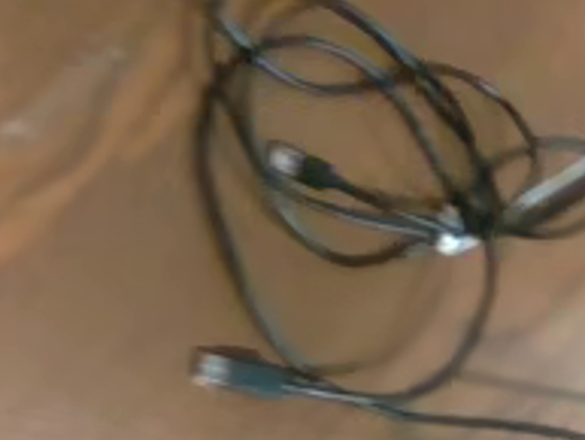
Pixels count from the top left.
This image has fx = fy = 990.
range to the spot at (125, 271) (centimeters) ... 45.0
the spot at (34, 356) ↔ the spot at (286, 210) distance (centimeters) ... 15.6
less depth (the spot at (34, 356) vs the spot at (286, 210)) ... spot at (34, 356)
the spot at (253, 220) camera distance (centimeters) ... 49.6
